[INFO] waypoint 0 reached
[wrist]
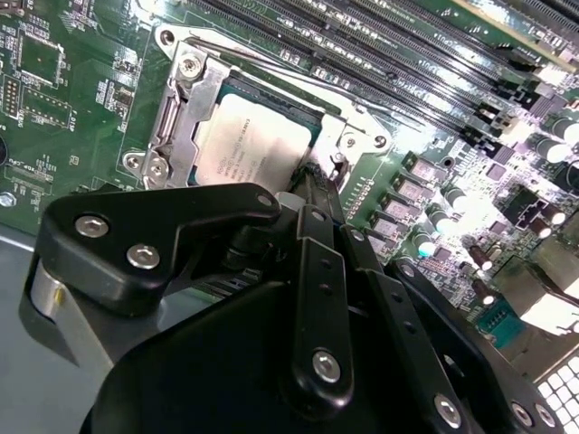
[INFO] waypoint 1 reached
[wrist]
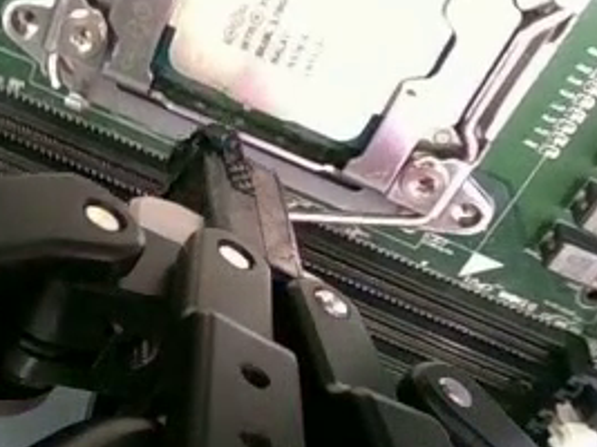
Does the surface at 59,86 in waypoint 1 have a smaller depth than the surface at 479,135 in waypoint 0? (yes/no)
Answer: No.
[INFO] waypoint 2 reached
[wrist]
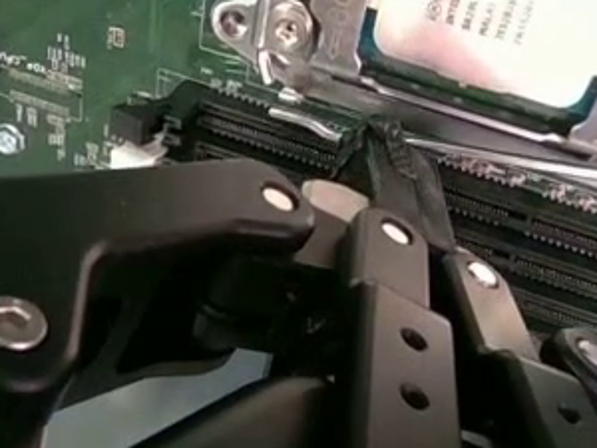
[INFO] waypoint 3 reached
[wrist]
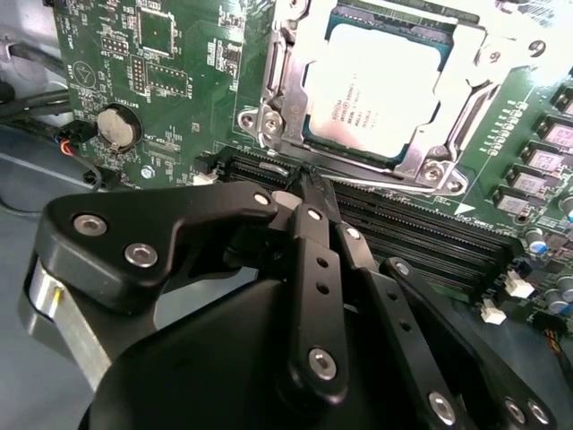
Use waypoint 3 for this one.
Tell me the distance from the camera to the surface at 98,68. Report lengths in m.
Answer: 0.167 metres.
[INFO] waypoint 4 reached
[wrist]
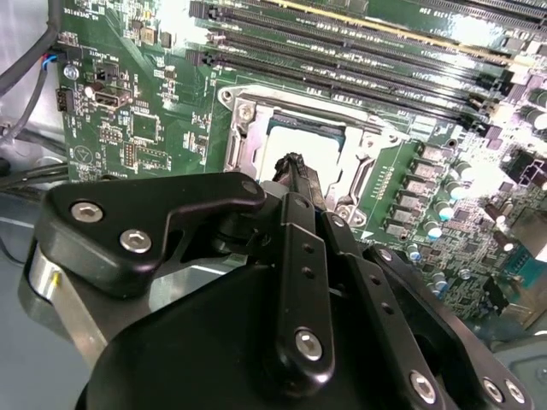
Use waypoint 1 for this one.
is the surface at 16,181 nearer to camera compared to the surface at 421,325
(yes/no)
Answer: Yes.
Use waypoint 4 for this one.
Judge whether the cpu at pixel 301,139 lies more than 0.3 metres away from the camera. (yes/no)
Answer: No.
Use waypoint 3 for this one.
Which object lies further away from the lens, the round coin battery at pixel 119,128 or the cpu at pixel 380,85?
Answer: The round coin battery.
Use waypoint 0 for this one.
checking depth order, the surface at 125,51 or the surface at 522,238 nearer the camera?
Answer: The surface at 125,51.
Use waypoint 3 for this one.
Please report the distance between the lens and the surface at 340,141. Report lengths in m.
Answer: 0.146 metres.
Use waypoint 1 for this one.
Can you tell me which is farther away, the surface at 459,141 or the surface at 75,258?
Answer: The surface at 459,141.
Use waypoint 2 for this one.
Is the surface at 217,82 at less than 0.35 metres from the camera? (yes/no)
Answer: Yes.
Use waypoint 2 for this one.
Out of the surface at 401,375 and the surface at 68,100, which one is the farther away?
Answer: The surface at 68,100.
